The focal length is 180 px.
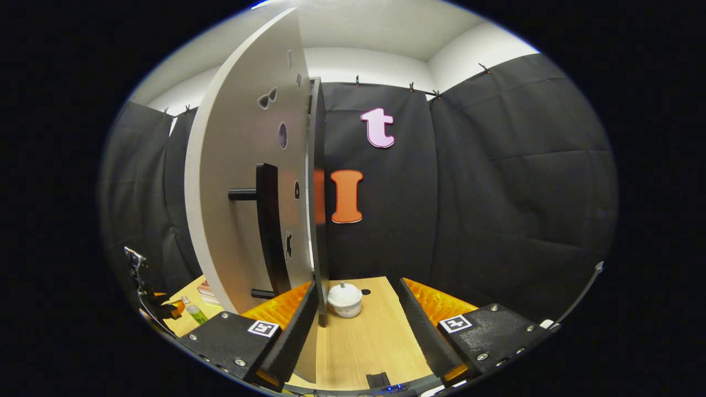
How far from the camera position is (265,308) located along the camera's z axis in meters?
0.086

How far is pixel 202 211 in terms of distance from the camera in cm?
10.4

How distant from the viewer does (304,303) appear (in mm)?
108

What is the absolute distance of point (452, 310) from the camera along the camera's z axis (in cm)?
7.7

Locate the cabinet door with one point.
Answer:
[243,182]

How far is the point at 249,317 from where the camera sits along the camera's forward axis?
0.073 m

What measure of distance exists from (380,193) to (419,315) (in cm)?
88.6

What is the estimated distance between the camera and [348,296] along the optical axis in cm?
61.4

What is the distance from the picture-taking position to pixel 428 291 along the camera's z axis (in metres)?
0.109

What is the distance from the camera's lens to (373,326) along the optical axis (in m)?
0.553

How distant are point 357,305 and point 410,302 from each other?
2.093 ft

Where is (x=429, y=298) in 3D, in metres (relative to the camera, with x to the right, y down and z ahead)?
(0.054, 0.078, 0.101)

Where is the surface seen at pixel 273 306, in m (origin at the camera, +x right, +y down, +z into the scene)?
(-0.055, 0.080, 0.092)

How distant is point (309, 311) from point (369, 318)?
68.4 cm

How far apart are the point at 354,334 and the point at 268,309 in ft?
2.178
